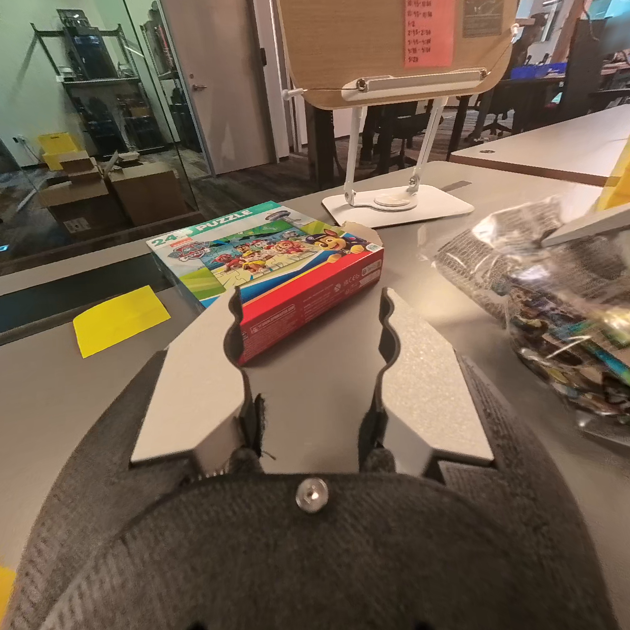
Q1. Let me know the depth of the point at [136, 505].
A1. 5.2 cm

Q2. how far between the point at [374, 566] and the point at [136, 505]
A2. 4.6 cm

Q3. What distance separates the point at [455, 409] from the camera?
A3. 7.1 cm

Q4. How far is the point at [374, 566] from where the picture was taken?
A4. 4.2 cm

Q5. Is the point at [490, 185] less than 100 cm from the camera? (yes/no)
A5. Yes

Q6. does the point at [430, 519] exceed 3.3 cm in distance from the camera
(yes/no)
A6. Yes

